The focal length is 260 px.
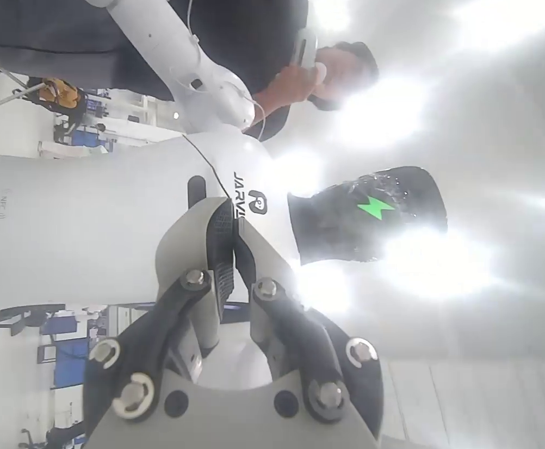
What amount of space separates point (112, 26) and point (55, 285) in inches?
20.38

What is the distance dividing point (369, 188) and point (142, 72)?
581 millimetres

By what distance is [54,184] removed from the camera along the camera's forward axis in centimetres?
28.6

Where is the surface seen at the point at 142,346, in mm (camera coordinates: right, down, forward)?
(-36, 34, 67)

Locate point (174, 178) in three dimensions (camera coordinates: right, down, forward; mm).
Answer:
(-124, -59, 319)

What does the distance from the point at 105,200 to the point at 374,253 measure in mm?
423

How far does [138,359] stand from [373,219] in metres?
0.44

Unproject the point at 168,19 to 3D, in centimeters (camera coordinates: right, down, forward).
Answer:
(-15.6, -31.5, 36.6)

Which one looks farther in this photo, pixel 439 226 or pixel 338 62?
pixel 338 62

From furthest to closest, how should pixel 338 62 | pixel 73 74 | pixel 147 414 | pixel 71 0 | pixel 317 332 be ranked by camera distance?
pixel 338 62 > pixel 73 74 > pixel 71 0 > pixel 317 332 > pixel 147 414

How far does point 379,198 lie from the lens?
470 millimetres

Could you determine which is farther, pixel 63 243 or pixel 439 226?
pixel 439 226

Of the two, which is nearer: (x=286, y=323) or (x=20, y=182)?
(x=286, y=323)

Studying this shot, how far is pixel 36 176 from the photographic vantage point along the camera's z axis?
0.28 metres

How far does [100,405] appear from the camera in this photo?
57mm

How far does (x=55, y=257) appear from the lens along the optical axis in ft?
0.91

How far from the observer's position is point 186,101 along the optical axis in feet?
1.53

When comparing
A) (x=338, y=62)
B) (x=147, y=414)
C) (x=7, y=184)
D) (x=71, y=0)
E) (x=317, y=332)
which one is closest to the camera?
(x=147, y=414)

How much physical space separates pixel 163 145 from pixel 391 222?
1.242 feet

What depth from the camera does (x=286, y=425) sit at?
0.185ft

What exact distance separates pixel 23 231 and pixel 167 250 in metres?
0.29

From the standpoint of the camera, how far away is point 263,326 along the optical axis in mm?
86

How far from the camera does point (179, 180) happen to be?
12.56 inches
